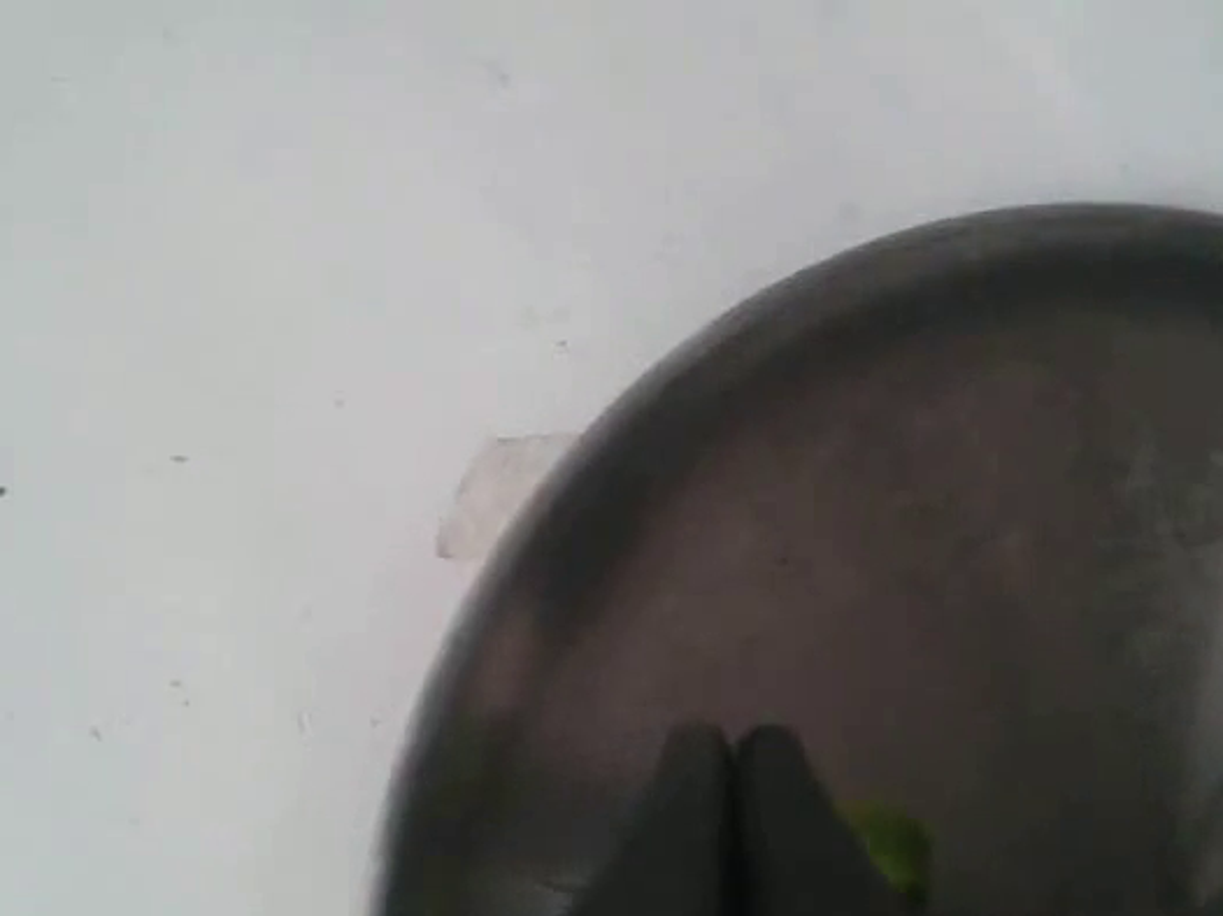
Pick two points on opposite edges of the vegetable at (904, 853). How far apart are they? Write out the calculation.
True size ≈ 1.6 cm
Opposite edges: (873, 805), (929, 890)
Size in pixels = sqrt((929 - 873)^2 + (890 - 805)^2) = 102 px
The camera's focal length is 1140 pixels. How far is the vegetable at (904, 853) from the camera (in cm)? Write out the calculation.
Distance from the camera = focal length * true size / size in pixels = 1140 * 1.6 / 102 = 17.9 cm
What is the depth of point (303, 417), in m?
0.199
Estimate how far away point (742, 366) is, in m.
0.207
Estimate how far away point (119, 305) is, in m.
0.199
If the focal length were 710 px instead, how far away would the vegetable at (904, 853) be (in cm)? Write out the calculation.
Distance from the camera = focal length * true size / size in pixels = 710 * 1.6 / 102 = 11.1 cm
